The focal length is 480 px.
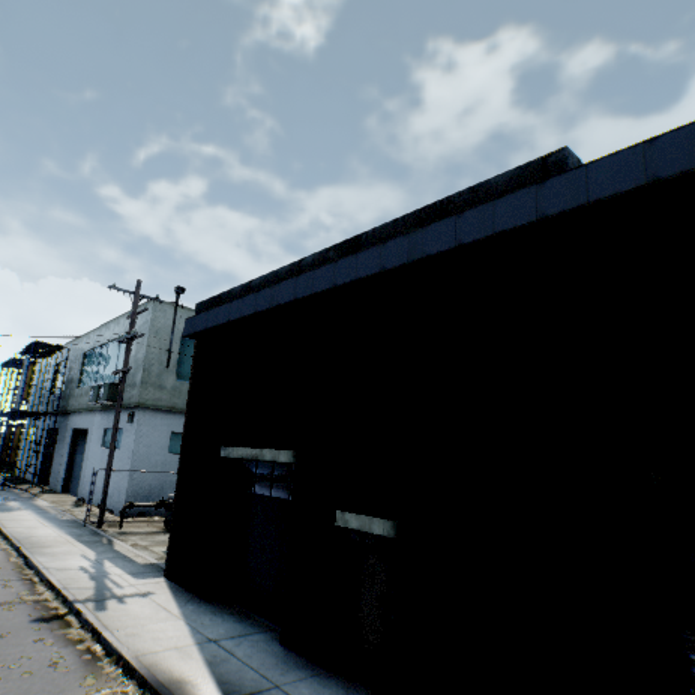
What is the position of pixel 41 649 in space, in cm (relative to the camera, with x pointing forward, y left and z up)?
(723, 497, -489)

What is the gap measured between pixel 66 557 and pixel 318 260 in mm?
10725

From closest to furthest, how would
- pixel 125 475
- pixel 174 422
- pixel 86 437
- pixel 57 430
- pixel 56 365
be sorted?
pixel 125 475 < pixel 174 422 < pixel 86 437 < pixel 56 365 < pixel 57 430

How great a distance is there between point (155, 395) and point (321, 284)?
17057mm

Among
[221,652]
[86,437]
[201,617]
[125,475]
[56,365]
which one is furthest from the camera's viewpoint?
[56,365]

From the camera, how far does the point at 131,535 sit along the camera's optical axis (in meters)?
16.5

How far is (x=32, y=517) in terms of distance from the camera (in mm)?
18235

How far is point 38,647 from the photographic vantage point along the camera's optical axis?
7273mm

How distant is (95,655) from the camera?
23.8ft

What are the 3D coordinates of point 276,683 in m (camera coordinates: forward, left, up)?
(6.62, 1.02, -4.78)

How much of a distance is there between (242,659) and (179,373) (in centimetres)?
1710

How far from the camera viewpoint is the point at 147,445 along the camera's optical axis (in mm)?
21055

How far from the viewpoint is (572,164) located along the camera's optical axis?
6.32 metres

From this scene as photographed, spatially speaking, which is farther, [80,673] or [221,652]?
[221,652]

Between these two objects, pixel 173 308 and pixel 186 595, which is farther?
pixel 173 308

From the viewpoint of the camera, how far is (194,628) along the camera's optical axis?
8.34 meters

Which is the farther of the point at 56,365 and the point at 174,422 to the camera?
the point at 56,365

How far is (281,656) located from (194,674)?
1.51 m

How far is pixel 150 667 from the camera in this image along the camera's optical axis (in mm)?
6649

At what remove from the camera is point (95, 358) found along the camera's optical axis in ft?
90.9

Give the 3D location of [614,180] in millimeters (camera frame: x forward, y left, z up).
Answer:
(4381, -2265, 1420)

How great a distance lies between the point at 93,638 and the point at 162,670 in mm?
2050

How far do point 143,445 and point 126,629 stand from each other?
46.2ft
